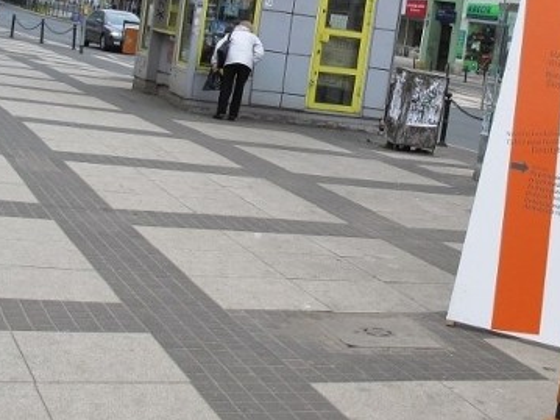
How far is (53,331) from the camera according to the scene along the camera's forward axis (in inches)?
213

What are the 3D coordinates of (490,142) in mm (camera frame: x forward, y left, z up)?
(6678, -1298, 413)

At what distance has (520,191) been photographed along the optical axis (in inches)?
259

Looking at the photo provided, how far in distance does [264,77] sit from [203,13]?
4.61ft

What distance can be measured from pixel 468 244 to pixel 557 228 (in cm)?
54

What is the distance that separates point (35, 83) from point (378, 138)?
6267 mm

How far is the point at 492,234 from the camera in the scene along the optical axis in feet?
21.6

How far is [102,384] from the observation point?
4787 mm

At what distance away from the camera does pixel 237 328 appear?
231 inches

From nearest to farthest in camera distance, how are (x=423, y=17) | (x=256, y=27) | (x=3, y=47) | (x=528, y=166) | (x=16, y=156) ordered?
(x=528, y=166)
(x=16, y=156)
(x=256, y=27)
(x=3, y=47)
(x=423, y=17)

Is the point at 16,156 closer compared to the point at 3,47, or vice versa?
the point at 16,156

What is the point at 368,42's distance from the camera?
693 inches

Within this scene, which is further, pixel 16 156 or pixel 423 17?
pixel 423 17

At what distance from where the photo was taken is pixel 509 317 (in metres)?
6.52

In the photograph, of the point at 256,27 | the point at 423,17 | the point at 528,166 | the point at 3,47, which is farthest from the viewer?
the point at 423,17

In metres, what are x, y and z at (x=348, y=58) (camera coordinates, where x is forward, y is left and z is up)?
(17.65, -1.12, 2.47)

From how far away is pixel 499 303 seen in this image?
6.53 metres

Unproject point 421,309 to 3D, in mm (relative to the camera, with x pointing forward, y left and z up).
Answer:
(6839, -884, -615)

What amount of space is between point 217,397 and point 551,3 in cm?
325

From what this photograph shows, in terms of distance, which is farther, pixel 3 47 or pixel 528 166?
pixel 3 47

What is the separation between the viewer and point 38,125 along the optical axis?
42.6 feet

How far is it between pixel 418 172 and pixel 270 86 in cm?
418

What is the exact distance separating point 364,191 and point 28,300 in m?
6.03
